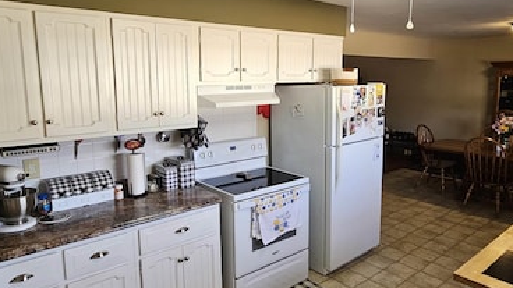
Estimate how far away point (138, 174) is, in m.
2.623
